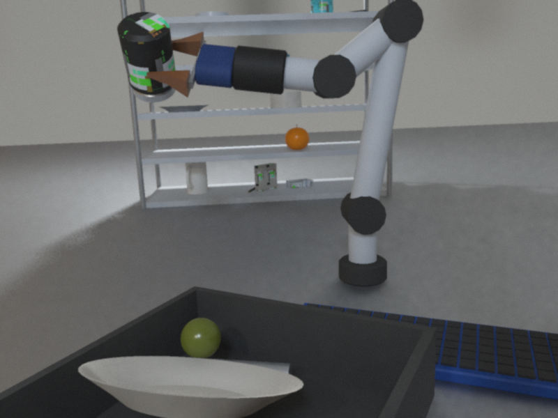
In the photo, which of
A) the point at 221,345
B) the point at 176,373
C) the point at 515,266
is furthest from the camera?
the point at 515,266

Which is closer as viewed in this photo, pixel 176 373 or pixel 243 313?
pixel 176 373

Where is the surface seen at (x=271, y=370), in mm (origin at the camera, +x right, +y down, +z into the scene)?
(-7, 160, 487)

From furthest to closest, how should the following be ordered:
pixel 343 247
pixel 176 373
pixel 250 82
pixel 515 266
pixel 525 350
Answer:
pixel 343 247, pixel 515 266, pixel 250 82, pixel 525 350, pixel 176 373

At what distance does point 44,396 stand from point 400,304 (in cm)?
49.1

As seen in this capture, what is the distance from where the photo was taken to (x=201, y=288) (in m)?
0.621

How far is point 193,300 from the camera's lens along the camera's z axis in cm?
61.5

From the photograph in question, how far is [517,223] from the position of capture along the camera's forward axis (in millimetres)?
1165

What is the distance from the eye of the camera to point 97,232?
1.238 meters

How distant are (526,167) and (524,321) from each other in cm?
156.4

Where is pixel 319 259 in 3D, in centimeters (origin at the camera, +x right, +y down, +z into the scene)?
(7.8, 9.8, 95.7)

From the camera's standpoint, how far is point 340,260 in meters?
0.839

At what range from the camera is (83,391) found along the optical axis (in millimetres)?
471

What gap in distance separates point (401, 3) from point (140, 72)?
0.396 m

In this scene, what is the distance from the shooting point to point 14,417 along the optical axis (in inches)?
16.10

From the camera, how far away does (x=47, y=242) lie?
1.164m

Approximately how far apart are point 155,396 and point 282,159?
93.47 inches

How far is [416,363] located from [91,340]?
0.438 meters

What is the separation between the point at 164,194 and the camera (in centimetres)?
164.8

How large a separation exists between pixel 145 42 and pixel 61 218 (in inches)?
34.98

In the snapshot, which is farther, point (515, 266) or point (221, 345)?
point (515, 266)

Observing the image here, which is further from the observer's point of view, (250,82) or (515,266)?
(515,266)

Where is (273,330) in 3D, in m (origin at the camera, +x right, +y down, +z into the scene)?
(-0.007, 0.142, 0.575)
